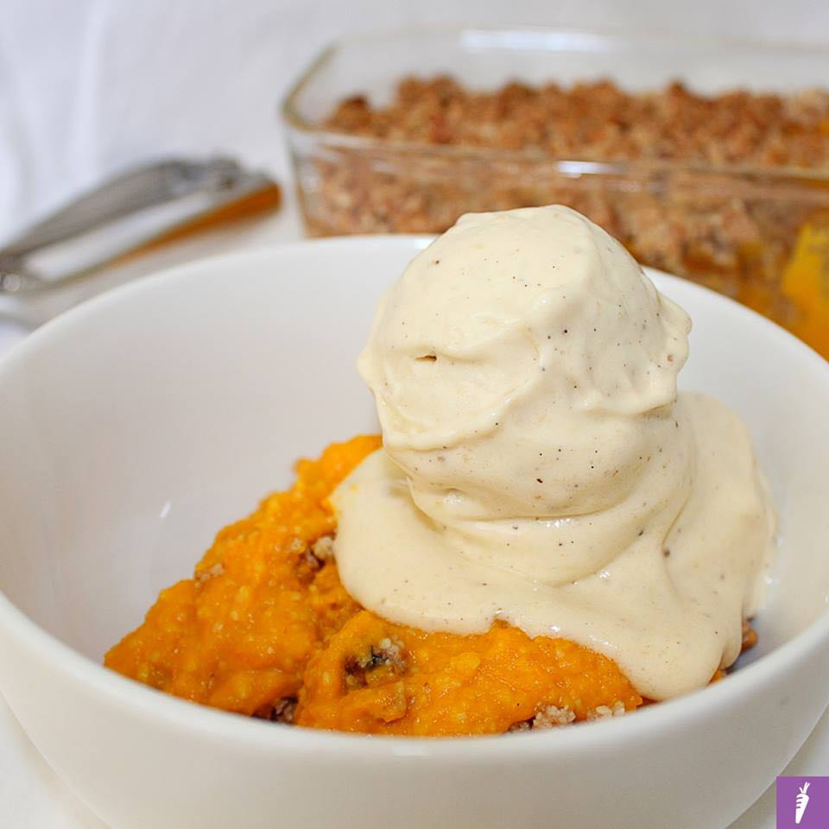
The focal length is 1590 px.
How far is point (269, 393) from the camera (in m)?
0.33
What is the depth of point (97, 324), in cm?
30.5
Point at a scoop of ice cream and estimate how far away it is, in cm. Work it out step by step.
Pixel: (550, 456)
Edge pixels: (422, 252), (699, 684)
Size in the image = √((699 - 422)² + (684 - 252)²) = 513 px
True size ≈ 8.5 cm
Distance = focal length × true size / size in the image = 1590 × 8.5 / 513 = 26.3 cm
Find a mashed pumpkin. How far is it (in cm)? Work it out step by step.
Pixel: (343, 648)
Edge pixels: (161, 596), (641, 704)
Size in the image = √((641 - 161)² + (704 - 596)²) = 492 px
True size ≈ 8.3 cm
Distance = focal length × true size / size in the image = 1590 × 8.3 / 492 = 26.8 cm
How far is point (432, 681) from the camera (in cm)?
25.2
